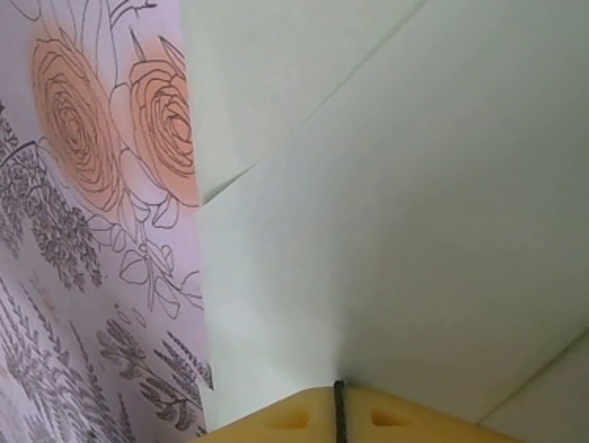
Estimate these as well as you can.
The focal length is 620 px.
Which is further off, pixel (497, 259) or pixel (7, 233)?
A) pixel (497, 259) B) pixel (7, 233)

B) pixel (7, 233)

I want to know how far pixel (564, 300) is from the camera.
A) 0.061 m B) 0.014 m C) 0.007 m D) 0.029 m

A) 0.061 m

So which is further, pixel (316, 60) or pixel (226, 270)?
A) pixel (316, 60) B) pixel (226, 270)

B) pixel (226, 270)

